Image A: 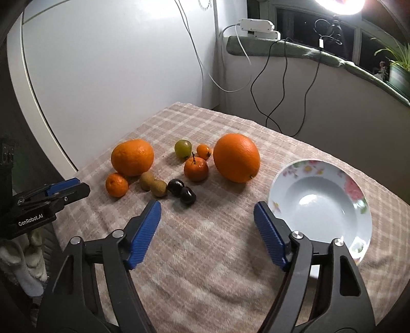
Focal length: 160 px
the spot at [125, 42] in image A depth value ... 258 millimetres
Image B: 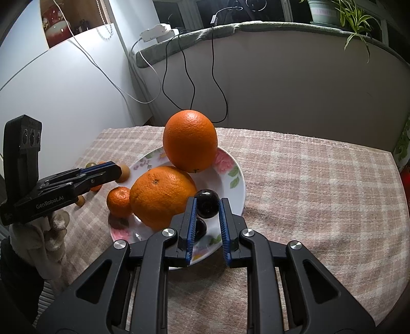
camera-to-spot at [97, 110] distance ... 467 millimetres
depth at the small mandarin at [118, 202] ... 161 millimetres
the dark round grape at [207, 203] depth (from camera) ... 125 millimetres
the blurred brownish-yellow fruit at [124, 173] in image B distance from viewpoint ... 180 millimetres
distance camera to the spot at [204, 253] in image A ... 163 millimetres
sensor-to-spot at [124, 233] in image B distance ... 160 millimetres
